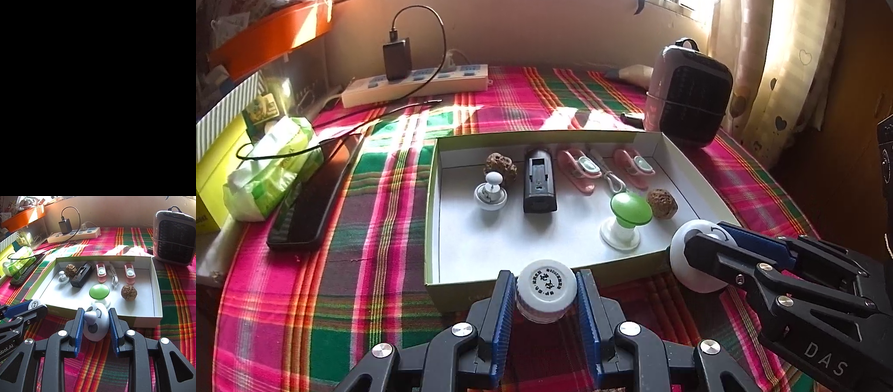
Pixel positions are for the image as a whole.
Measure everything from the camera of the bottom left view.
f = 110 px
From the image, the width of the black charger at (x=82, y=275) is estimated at 3 centimetres.
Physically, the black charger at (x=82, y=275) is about 7 centimetres in length.
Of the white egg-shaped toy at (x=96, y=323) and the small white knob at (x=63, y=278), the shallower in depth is the white egg-shaped toy.
